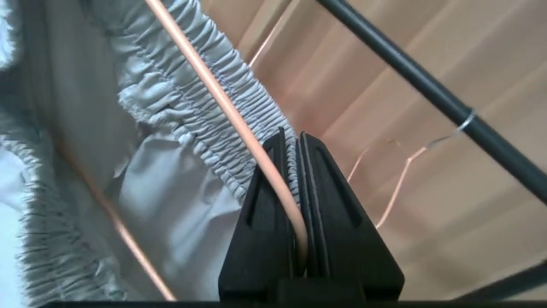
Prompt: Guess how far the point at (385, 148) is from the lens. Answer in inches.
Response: Maybe 25.0 in.

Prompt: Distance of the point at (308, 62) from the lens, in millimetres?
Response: About 637 mm.

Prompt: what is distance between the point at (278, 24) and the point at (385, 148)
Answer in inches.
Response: The distance is about 14.8 in.

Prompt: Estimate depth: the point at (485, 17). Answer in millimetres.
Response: I'd say 456 mm.

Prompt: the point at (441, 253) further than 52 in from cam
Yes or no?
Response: No

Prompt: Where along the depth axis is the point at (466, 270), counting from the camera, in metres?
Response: Maybe 0.634 m.

